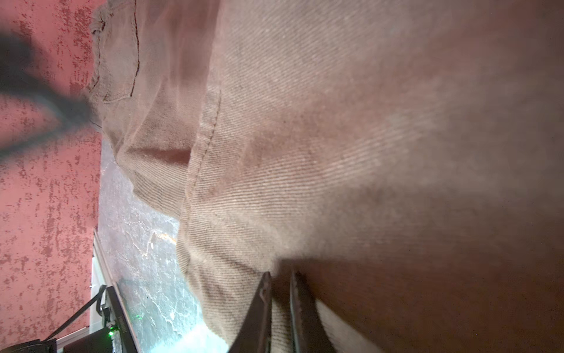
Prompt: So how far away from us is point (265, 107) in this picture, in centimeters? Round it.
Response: Somewhere near 9 cm.

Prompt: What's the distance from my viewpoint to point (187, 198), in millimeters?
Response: It's about 131 mm away.

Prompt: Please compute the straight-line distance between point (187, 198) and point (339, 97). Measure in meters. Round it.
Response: About 0.11 m apart.

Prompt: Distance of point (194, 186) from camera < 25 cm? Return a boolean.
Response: true

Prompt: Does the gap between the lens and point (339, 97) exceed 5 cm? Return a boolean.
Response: true

